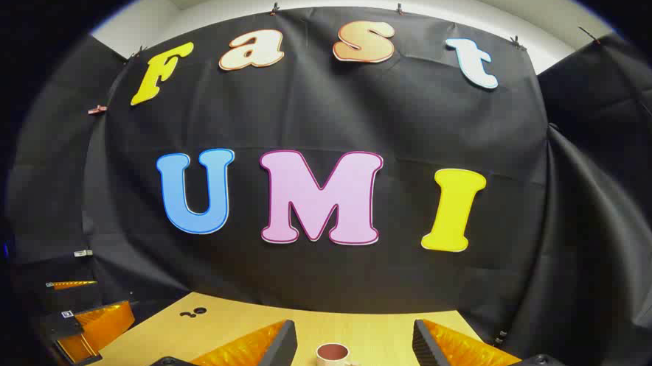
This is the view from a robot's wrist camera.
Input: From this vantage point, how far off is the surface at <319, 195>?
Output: 676 millimeters
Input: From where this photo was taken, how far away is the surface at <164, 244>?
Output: 735 millimeters
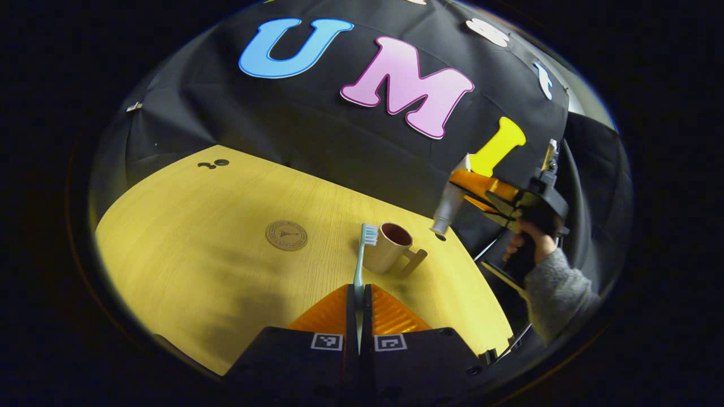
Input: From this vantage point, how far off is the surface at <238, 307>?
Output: 179 millimeters
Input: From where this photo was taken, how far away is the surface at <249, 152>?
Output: 547 millimeters
